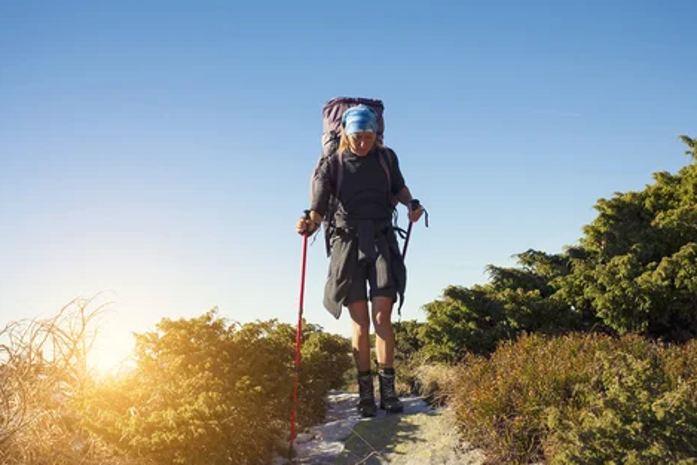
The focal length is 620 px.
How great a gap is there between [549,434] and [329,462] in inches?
86.9

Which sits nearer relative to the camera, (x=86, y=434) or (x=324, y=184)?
(x=86, y=434)

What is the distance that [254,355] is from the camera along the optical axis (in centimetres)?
611

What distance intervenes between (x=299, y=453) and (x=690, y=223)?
233 inches

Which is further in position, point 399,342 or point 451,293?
point 399,342

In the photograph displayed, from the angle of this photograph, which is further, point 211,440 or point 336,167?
point 336,167

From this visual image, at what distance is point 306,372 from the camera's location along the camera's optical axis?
24.7ft

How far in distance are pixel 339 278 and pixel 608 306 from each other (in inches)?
153

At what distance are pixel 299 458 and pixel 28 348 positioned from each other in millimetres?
2680

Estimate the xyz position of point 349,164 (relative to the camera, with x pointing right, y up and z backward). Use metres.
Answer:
(0.02, 0.69, -6.28)

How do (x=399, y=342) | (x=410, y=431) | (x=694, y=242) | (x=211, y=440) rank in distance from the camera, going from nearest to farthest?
1. (x=211, y=440)
2. (x=410, y=431)
3. (x=694, y=242)
4. (x=399, y=342)

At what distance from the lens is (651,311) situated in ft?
26.3

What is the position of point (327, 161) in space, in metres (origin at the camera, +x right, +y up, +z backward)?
(-0.21, 0.72, -6.30)

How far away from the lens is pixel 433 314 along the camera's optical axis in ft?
28.1

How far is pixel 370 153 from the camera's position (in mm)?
6380

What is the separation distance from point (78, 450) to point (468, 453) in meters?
3.12

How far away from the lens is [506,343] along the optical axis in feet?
23.8

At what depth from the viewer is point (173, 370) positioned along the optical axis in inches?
218

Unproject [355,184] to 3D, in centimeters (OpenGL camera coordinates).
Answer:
(8, 48, -624)

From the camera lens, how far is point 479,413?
514 centimetres

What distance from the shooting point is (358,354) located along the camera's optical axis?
6.23 m

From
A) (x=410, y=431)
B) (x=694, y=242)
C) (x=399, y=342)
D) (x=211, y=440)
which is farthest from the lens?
(x=399, y=342)

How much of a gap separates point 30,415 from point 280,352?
8.51ft
